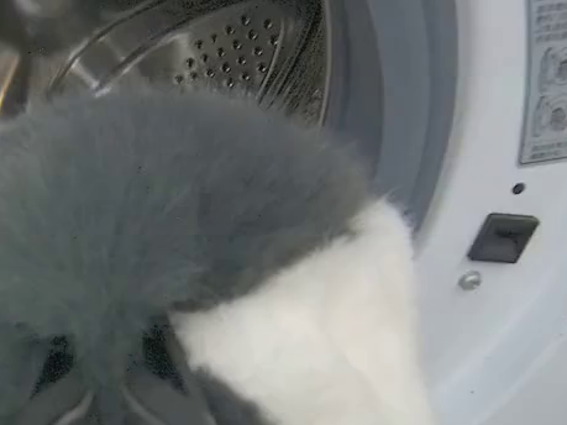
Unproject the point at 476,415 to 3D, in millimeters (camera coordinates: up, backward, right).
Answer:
(-97, -309, 89)

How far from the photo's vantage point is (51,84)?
562 mm

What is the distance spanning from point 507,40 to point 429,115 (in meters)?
0.034

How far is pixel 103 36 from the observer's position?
1.832 feet

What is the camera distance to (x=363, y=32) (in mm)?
222

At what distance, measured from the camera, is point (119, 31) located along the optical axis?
0.561 m

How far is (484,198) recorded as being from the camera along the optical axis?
265 mm

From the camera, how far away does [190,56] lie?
0.593m

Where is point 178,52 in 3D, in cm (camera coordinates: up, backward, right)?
(15.4, -58.9, -10.1)

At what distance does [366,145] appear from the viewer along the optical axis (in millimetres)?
253

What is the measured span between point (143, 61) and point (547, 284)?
1.378ft

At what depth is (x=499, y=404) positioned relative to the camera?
306 millimetres

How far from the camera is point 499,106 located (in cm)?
24.5

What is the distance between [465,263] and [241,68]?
385 millimetres

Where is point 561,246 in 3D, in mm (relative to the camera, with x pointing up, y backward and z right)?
(-15, -282, 111)

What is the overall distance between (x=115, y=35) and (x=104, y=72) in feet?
0.120
